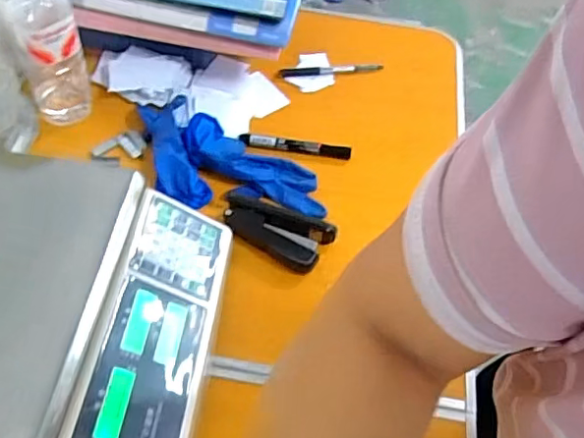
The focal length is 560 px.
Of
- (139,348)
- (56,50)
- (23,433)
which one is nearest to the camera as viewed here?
(23,433)

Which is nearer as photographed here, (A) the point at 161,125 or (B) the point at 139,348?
(B) the point at 139,348

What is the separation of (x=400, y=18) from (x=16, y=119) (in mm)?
1441

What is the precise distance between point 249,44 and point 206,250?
10.68 inches

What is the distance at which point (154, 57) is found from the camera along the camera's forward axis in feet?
2.409

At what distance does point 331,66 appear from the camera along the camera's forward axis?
0.770 meters

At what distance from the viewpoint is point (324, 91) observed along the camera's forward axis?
0.749 meters

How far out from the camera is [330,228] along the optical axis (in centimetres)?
59.6

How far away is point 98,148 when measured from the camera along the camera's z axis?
0.672 m

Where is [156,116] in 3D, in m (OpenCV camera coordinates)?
(-0.161, -0.123, 0.671)

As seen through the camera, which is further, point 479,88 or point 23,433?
point 479,88

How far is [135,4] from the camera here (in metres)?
0.670

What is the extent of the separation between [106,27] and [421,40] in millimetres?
429

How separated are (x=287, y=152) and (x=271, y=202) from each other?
0.083 meters

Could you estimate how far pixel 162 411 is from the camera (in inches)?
18.39

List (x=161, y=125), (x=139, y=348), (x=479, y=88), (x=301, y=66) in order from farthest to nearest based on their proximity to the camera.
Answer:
(x=479, y=88), (x=301, y=66), (x=161, y=125), (x=139, y=348)

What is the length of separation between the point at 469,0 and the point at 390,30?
3.893ft

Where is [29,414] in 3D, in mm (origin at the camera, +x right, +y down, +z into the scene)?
(-187, 139, 399)

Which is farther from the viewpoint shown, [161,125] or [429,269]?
[161,125]

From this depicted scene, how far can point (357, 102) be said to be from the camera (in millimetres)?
743

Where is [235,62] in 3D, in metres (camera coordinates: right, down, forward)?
(-0.076, -0.211, 0.757)

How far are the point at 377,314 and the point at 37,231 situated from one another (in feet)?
1.081

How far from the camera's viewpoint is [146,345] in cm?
48.4
